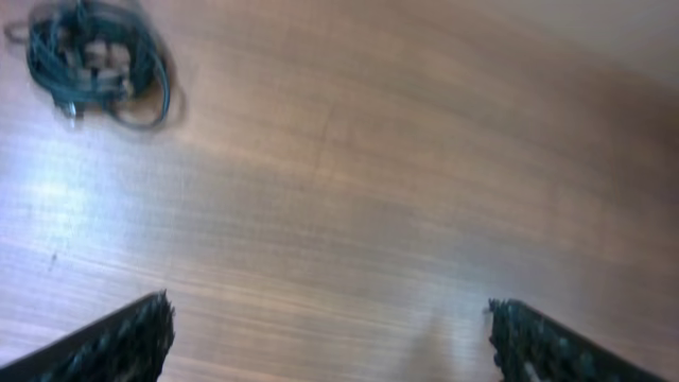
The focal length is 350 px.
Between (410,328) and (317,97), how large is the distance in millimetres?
308

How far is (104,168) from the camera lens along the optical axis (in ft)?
1.132

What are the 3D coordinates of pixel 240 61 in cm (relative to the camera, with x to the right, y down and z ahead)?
(-12.3, -16.1, 42.1)

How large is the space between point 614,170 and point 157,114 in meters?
0.722

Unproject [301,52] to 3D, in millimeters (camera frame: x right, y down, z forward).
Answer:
(-51, -184, 453)

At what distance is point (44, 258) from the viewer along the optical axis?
31.2 centimetres

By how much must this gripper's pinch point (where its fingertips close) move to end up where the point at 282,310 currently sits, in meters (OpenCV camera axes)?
(-0.060, 0.093, 0.272)

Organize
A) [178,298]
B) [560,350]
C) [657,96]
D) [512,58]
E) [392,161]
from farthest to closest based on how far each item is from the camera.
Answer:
1. [657,96]
2. [512,58]
3. [392,161]
4. [178,298]
5. [560,350]

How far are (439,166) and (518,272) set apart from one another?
185 millimetres

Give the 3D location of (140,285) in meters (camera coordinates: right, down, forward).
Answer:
(-0.193, 0.091, 0.331)

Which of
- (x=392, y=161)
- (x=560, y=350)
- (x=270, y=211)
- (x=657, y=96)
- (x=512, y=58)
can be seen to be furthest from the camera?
(x=657, y=96)

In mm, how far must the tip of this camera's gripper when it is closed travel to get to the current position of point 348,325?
313

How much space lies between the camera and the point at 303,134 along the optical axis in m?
0.425

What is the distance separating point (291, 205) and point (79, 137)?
0.740ft

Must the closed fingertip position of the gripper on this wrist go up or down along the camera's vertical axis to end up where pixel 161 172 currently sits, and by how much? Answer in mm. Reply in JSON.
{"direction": "up", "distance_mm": 55}

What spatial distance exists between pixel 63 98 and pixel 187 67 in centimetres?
12.5

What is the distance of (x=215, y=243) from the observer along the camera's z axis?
14.25 inches

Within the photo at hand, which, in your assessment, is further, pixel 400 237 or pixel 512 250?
pixel 512 250

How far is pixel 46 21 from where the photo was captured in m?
0.338

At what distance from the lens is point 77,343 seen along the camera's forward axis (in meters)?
0.064

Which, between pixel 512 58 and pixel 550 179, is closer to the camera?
pixel 550 179

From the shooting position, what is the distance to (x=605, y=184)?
1.912ft

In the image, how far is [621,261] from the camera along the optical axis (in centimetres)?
55.0

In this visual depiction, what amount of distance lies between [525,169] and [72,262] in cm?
58.6

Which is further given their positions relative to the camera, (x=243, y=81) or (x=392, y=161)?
(x=392, y=161)

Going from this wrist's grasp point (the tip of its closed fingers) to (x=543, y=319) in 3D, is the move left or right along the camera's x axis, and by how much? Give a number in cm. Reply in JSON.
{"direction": "right", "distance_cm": 4.8}

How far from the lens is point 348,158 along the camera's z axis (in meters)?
0.436
